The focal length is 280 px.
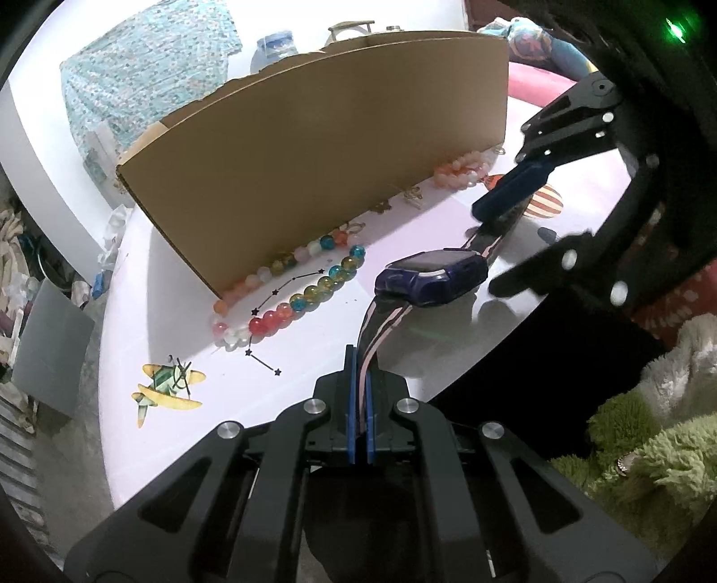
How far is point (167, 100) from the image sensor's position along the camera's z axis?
46.84 inches

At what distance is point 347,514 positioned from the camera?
9.2cm

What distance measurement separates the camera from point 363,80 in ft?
0.41

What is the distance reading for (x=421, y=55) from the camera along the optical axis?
12.5cm

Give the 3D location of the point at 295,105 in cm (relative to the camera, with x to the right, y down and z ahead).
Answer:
(-3.4, -9.3, 11.6)

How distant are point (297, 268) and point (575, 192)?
0.782ft

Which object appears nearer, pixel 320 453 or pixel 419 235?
pixel 320 453

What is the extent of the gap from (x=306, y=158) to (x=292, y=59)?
277mm

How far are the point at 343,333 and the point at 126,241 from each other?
361 mm

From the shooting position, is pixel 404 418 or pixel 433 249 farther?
pixel 433 249

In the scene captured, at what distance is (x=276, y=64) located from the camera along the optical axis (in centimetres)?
26.8

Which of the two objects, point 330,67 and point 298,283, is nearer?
point 330,67

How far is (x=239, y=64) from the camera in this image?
1.31 m

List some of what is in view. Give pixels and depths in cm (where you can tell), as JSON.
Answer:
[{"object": "white counter", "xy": [448, 341], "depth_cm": 13.3}, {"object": "purple smartwatch", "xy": [431, 277]}, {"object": "tall brown cardboard box", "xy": [323, 148], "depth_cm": 14.4}]

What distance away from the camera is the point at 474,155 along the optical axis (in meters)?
0.21

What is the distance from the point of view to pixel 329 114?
0.13 m

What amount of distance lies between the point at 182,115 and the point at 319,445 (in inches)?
14.96

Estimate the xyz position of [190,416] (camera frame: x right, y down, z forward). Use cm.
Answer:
(-10.2, 7.7, 12.9)
